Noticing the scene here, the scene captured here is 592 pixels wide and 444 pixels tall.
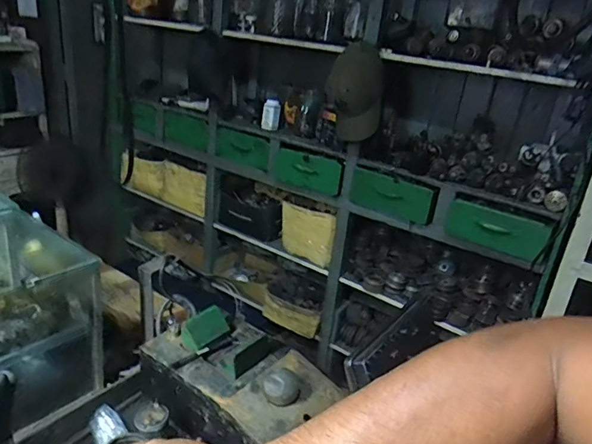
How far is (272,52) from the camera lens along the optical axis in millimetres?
1769

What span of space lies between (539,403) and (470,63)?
1.14 metres

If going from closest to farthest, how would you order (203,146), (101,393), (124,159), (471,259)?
(101,393) < (471,259) < (203,146) < (124,159)

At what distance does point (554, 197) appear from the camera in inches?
47.55

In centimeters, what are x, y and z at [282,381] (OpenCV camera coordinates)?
(-2.2, 24.9, 74.2)

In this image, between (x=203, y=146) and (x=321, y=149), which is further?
(x=203, y=146)

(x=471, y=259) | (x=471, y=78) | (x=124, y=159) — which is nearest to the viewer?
(x=471, y=78)

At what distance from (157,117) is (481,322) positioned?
4.738 feet

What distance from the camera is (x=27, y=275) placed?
690 millimetres

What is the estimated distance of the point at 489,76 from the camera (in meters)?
1.28

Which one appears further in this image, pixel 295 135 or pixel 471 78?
pixel 295 135

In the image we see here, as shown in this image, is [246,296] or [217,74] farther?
[246,296]

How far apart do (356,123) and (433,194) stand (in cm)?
31.0

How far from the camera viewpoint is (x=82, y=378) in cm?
87.1

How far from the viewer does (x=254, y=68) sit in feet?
6.22

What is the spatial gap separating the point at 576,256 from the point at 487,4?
0.76 metres

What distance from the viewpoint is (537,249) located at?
120.5 centimetres

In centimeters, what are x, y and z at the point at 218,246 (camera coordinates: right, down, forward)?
(-34.4, 10.8, 212.0)

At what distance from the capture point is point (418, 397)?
0.32 metres

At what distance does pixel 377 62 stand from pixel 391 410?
46.33 inches

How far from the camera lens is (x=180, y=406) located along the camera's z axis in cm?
78.9

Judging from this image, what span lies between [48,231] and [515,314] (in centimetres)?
124.4

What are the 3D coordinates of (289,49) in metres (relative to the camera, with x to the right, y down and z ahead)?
(-0.022, -0.611, 1.680)
